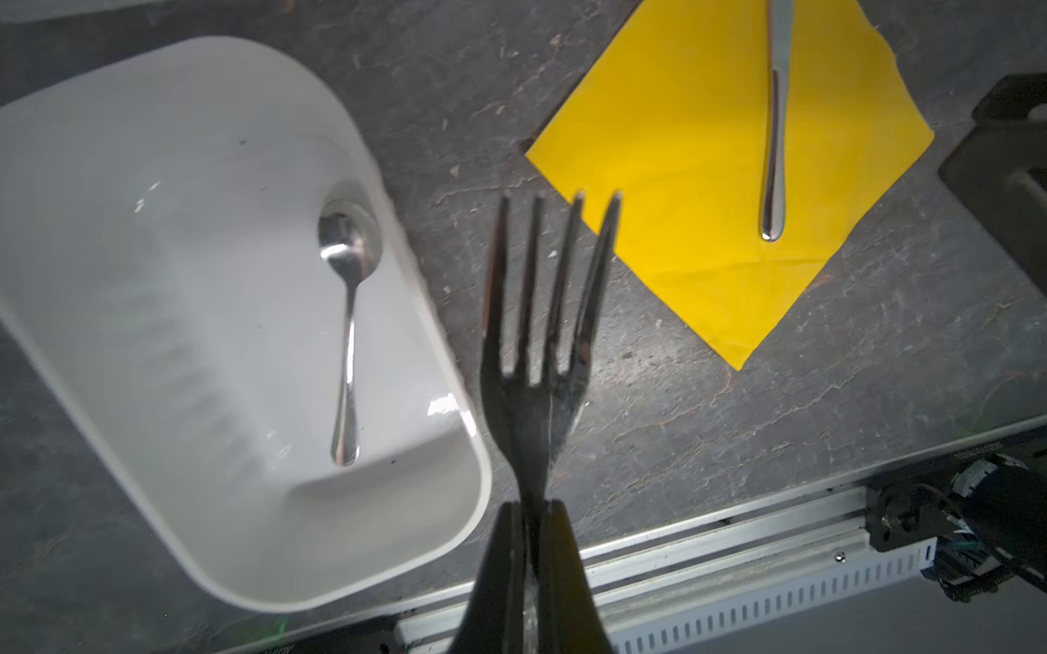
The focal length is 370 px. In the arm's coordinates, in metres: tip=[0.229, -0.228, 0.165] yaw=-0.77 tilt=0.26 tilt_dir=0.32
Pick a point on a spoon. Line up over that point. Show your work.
Spoon: pixel (350, 239)
Where the gripper would land: (496, 340)
Error right in the image ≈ -0.085 m
Error up in the image ≈ 0.063 m
Image right, in the arm's axes = (cos(yaw), sin(yaw)) = (cos(-0.77), sin(-0.77)) = (0.718, -0.696)
Image up, in the arm's axes = (-sin(yaw), cos(yaw)) = (0.696, 0.718)
Move = error right × image right + error up × image up = -0.085 × (0.718, -0.696) + 0.063 × (0.696, 0.718) = (-0.017, 0.104) m
Target = tip + move = (0.229, -0.228) + (-0.017, 0.104) = (0.212, -0.124) m
Length of the move = √((-0.017)² + 0.104²) = 0.105 m
Lined up before moving (within 0.02 m)? 0.105 ≥ 0.02, so no
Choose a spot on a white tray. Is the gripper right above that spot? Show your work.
White tray: pixel (176, 162)
Where the gripper would land: (496, 340)
Error right in the image ≈ -0.172 m
Error up in the image ≈ 0.102 m
Image right, in the arm's axes = (cos(yaw), sin(yaw)) = (cos(-0.77), sin(-0.77)) = (0.718, -0.696)
Image up, in the arm's axes = (-sin(yaw), cos(yaw)) = (0.696, 0.718)
Move = error right × image right + error up × image up = -0.172 × (0.718, -0.696) + 0.102 × (0.696, 0.718) = (-0.053, 0.193) m
Target = tip + move = (0.229, -0.228) + (-0.053, 0.193) = (0.176, -0.035) m
Length of the move = √((-0.053)² + 0.193²) = 0.200 m
Lined up (within 0.02 m)? 0.200 ≥ 0.02, so no
